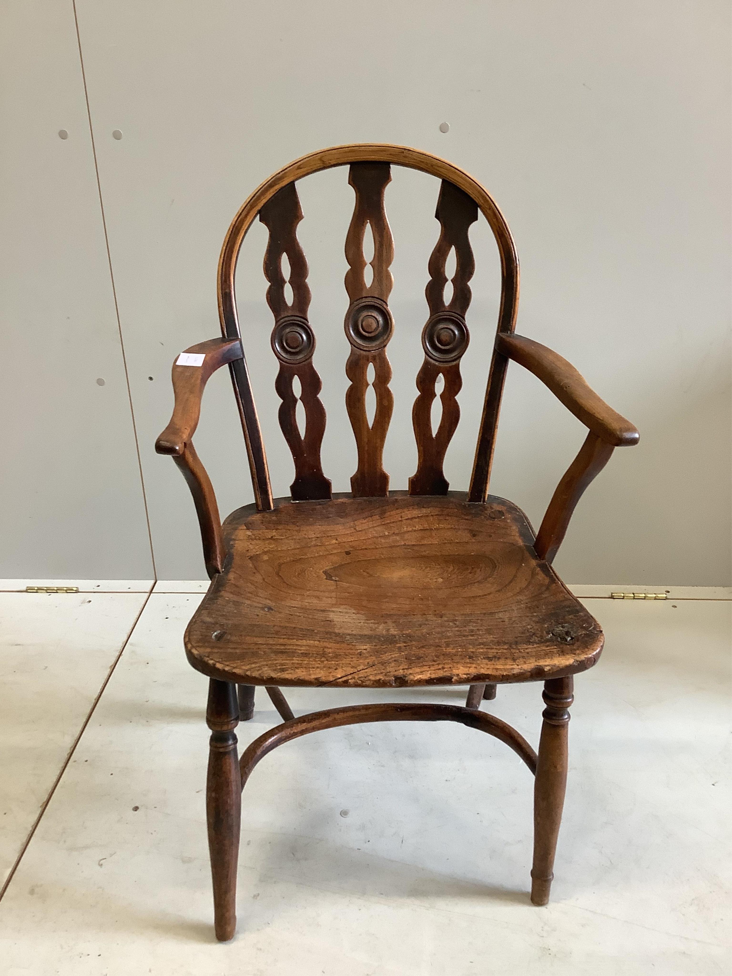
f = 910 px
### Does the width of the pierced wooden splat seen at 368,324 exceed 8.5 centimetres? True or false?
false

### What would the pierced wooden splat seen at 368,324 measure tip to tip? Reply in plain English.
The overall length of the pierced wooden splat seen at 368,324 works out to 43.6 centimetres.

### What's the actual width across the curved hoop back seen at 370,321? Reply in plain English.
The true width of the curved hoop back seen at 370,321 is 37.8 centimetres.

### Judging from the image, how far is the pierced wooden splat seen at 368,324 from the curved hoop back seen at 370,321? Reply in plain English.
Straight-line distance, the pierced wooden splat seen at 368,324 to the curved hoop back seen at 370,321: 0.5 centimetres.

